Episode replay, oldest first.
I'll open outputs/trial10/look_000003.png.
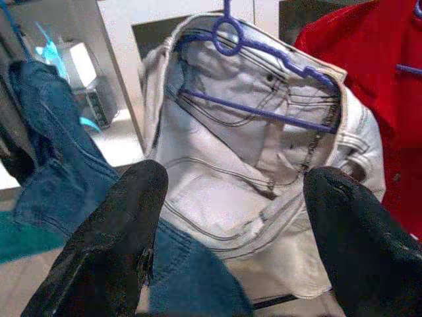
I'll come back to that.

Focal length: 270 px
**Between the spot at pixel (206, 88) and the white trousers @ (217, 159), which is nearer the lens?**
the spot at pixel (206, 88)

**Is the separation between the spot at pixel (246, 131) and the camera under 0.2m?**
no

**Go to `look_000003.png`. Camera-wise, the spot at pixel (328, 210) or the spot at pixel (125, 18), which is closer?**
the spot at pixel (328, 210)

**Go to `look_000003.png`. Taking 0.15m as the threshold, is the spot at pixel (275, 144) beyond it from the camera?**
yes

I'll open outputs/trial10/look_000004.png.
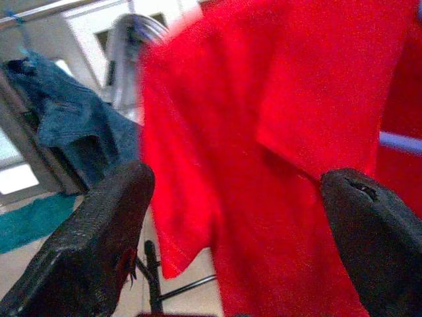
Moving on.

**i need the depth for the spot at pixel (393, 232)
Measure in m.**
0.064m

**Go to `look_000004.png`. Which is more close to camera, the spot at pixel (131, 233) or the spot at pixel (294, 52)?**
the spot at pixel (131, 233)

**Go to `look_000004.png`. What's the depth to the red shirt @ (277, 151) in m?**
0.152m

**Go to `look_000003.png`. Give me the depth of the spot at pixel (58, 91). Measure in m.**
0.246m

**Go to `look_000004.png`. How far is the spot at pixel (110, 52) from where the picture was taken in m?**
0.611m

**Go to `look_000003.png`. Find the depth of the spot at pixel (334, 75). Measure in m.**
0.255m

